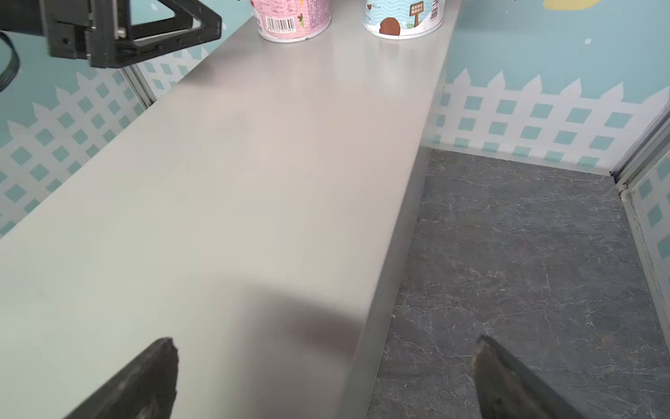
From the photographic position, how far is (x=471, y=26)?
0.508 m

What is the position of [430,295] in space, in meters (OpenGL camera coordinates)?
(0.149, -0.124, -0.494)

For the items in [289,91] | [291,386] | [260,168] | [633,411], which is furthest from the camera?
[633,411]

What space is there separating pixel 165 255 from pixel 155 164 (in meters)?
0.071

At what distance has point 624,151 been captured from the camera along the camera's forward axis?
23.32 inches

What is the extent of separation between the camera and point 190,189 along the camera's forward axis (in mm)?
181

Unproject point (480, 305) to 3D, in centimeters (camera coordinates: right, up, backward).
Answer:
(22.0, -13.4, -48.0)

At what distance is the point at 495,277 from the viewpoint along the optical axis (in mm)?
503

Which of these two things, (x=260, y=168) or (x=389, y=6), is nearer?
(x=260, y=168)

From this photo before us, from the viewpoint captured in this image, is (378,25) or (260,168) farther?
(378,25)

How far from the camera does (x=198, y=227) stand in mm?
165

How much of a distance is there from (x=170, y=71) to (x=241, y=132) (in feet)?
2.530

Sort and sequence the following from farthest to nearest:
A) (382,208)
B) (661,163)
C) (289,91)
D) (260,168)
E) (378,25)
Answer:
(661,163) > (378,25) > (289,91) > (260,168) > (382,208)

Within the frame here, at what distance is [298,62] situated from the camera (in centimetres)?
25.3

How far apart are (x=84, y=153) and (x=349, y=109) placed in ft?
2.875

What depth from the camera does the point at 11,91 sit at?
601mm

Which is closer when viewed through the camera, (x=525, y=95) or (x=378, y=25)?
(x=378, y=25)

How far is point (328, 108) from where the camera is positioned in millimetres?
214

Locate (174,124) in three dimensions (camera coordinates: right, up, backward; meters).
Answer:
(-0.120, 0.060, -0.219)

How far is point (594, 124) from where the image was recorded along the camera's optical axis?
571 millimetres

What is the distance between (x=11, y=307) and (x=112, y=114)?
868mm

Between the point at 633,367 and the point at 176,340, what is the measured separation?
1.841 ft

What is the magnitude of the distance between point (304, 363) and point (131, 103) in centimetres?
101.0
